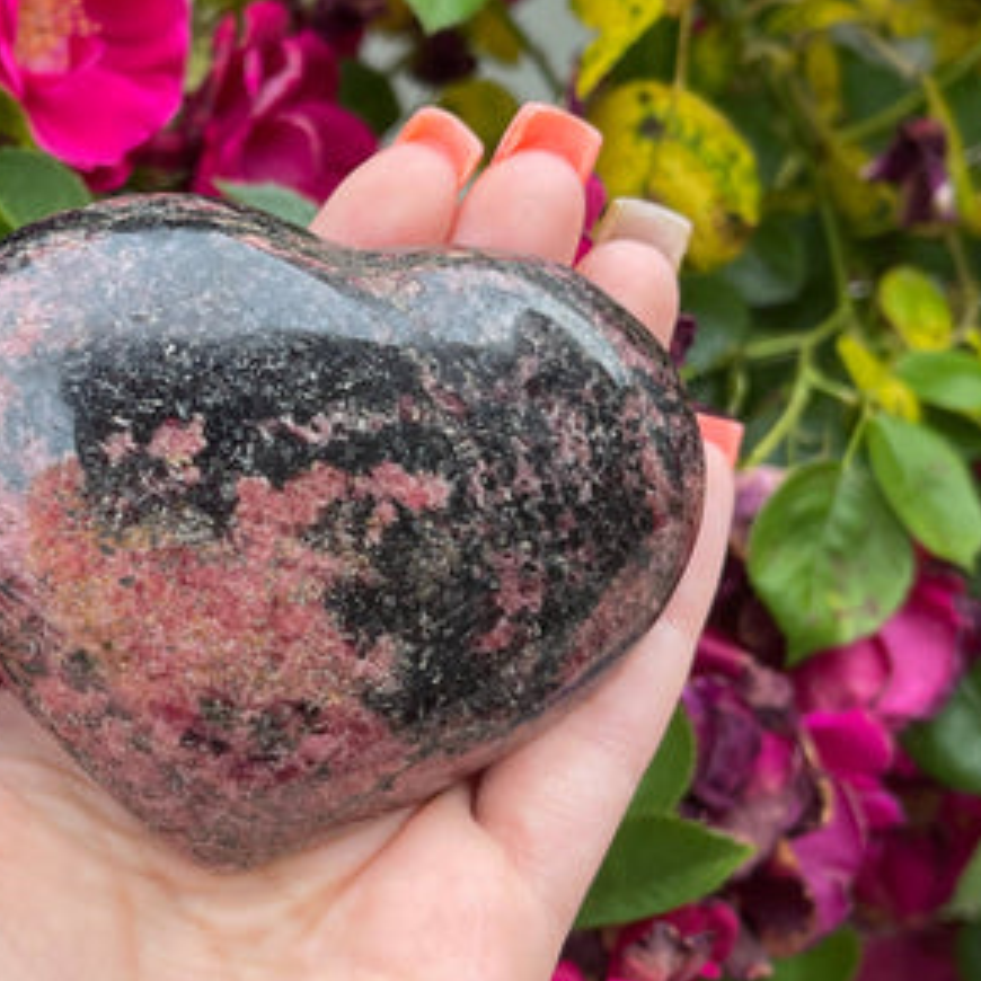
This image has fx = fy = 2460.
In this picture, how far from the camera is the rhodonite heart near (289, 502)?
0.337 meters.

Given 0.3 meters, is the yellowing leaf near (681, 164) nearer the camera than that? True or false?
False.

